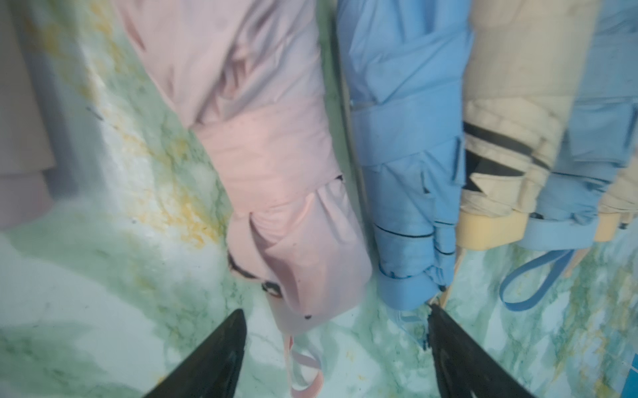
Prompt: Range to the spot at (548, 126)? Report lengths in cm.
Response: roughly 11.6 centimeters

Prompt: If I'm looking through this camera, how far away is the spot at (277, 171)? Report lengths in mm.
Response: roughly 71 millimeters

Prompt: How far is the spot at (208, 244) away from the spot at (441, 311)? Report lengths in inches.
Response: roughly 4.5 inches

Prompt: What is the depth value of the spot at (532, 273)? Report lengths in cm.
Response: roughly 22.4 centimeters

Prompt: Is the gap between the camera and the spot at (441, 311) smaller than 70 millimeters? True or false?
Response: false

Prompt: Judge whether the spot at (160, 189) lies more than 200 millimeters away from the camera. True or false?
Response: false

